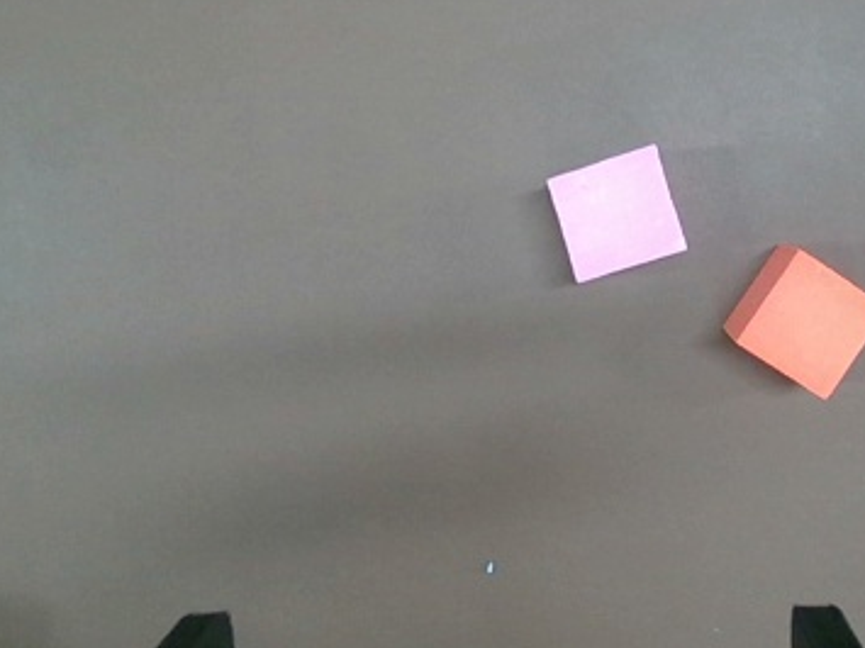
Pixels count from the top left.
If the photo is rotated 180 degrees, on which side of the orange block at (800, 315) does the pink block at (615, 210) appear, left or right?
Right.
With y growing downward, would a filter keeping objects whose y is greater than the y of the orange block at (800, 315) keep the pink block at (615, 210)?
No.
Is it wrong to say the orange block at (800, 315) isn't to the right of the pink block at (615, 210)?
Yes.
